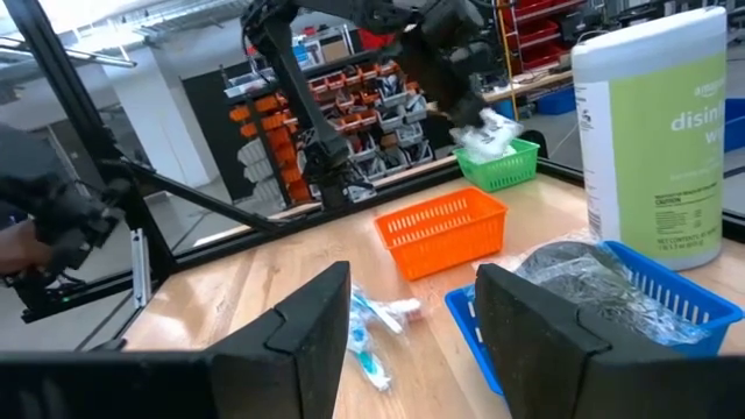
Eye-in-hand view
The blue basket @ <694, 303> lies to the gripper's right.
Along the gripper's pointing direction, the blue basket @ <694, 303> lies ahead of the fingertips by 109mm.
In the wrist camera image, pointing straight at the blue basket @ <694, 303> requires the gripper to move down.
